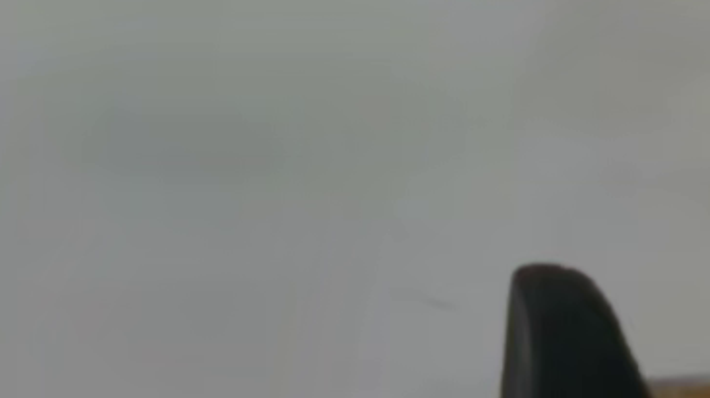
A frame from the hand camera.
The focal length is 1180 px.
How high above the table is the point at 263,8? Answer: It's 0 mm up.
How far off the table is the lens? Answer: It's 476 mm up.
